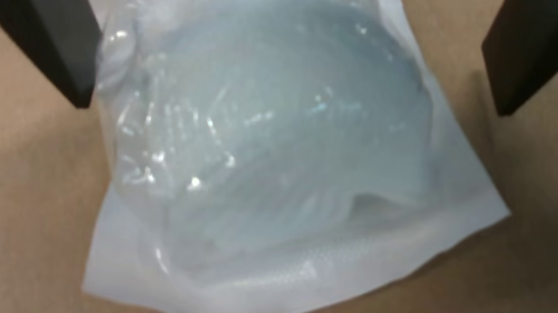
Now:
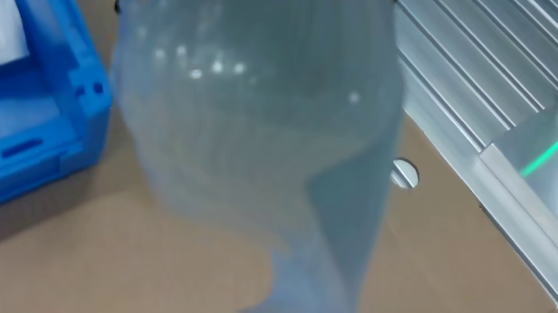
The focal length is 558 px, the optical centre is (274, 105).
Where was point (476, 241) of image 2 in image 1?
out of view
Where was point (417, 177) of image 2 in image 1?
out of view
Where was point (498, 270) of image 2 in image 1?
out of view
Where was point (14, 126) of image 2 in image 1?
out of view
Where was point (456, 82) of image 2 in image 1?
out of view
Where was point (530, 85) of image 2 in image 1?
out of view
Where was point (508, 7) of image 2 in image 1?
out of view
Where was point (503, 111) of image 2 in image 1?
out of view
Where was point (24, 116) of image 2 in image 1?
out of view
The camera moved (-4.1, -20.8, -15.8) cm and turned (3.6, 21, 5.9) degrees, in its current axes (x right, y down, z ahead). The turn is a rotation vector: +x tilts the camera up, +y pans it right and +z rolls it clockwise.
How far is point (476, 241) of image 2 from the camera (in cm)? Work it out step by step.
In image 1: out of view, so can't triangulate
Depth by eye ≈ 39.9 cm
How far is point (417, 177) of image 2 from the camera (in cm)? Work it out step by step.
In image 1: out of view, so can't triangulate
Depth by eye ≈ 41.8 cm
